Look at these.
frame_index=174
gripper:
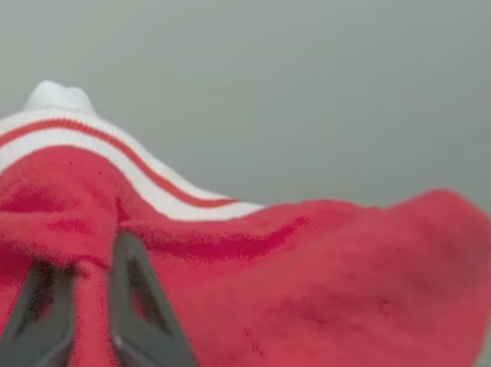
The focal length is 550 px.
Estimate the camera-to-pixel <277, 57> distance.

57.8 cm

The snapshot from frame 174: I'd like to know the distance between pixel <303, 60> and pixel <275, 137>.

9.2 cm

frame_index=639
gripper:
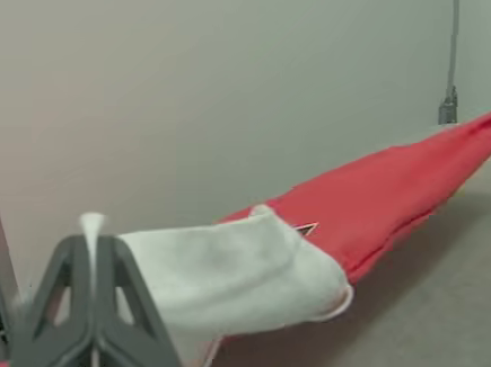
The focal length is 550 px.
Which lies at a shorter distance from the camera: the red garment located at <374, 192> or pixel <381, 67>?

the red garment located at <374, 192>

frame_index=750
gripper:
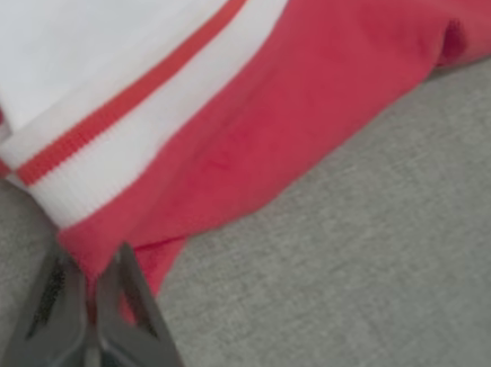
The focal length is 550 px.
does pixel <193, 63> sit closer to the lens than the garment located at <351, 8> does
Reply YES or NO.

YES

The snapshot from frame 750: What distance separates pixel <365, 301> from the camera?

14.3 cm

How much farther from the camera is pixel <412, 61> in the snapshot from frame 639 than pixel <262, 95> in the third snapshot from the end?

51.9 cm

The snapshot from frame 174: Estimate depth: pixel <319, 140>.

62.8 cm

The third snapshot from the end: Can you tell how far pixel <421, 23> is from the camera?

54.7 cm

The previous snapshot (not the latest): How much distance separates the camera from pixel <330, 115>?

96.5 cm

